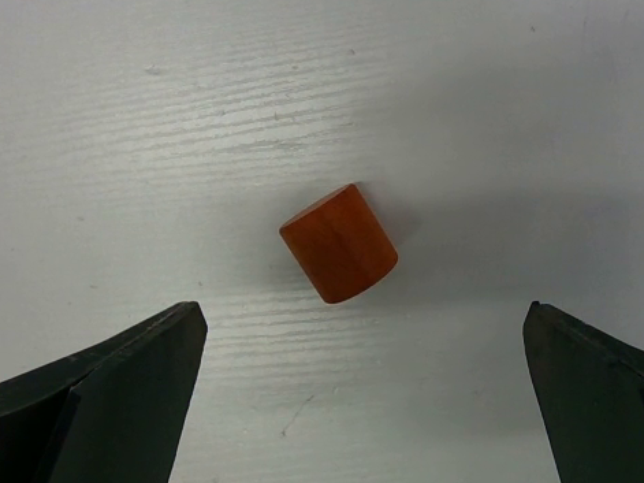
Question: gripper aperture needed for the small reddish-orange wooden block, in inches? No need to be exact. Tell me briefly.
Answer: My estimate is 1 in.

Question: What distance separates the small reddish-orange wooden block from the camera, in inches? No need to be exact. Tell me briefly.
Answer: Roughly 7 in from the viewpoint.

